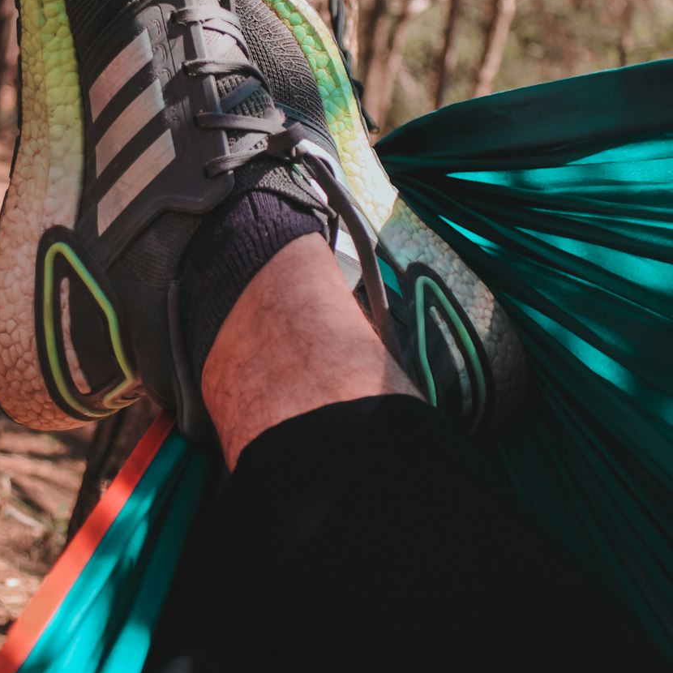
How far is the black sock at (232, 259) located from the sneaker at (129, 119)?
1. 3.8 inches
2. 7.4 inches
3. 14.6 inches
1
What's the camera's distance to the sneaker at (129, 119)?
1. 25.3 inches
2. 41.6 inches
1
i need the depth for the black sock at (232, 259)
1. 46.4 inches
2. 23.1 inches
2
